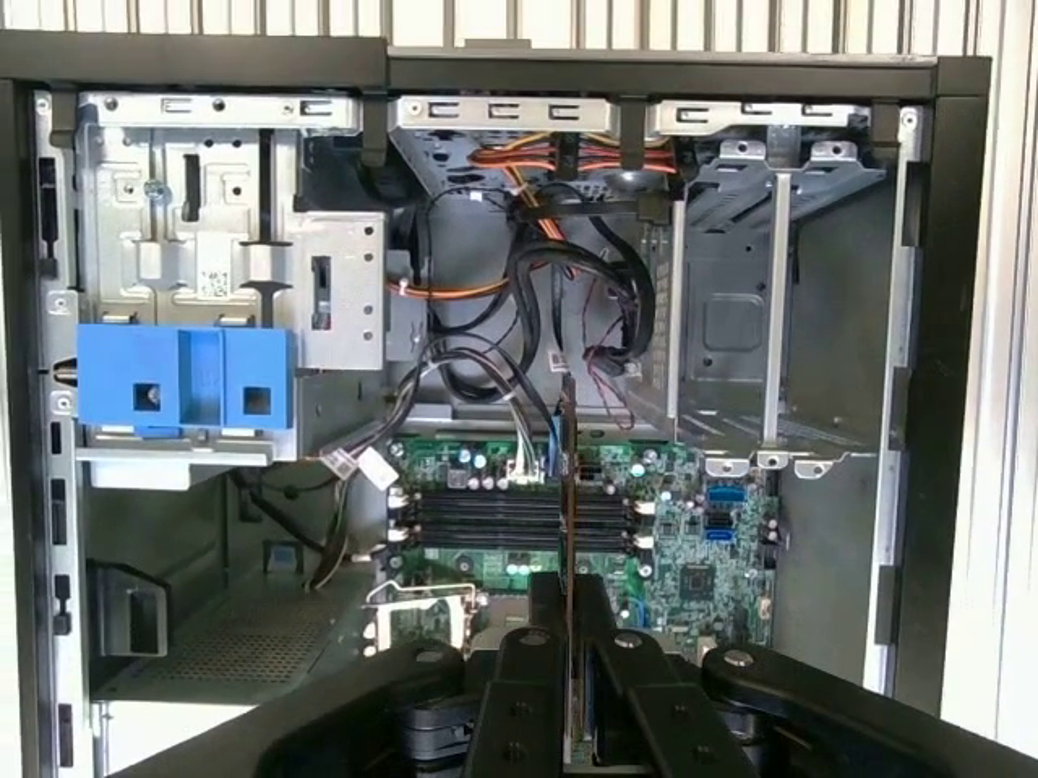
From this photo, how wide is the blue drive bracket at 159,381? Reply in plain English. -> I'd estimate 38 millimeters.
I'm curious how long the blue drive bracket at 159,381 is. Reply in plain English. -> around 83 millimeters
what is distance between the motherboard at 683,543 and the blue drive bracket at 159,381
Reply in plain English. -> About 302 millimeters apart.
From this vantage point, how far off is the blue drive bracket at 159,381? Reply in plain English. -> The depth is 242 millimeters.
